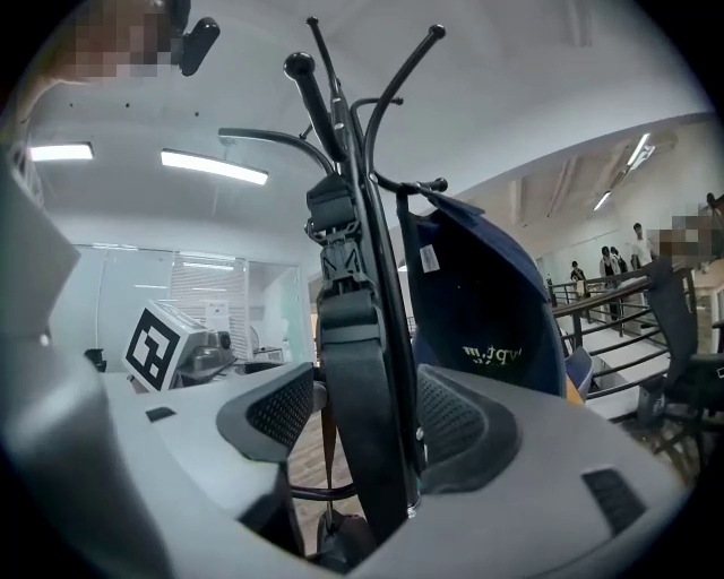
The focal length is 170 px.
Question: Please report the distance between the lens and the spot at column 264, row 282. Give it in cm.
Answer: 297 centimeters

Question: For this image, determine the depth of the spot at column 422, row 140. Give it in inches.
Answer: 62 inches

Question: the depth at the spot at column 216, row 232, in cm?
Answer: 212 centimeters

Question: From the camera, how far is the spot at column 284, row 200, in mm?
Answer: 2701 millimeters

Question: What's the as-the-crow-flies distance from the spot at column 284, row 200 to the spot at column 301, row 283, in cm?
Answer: 153 centimeters

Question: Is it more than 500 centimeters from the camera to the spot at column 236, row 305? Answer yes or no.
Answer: No

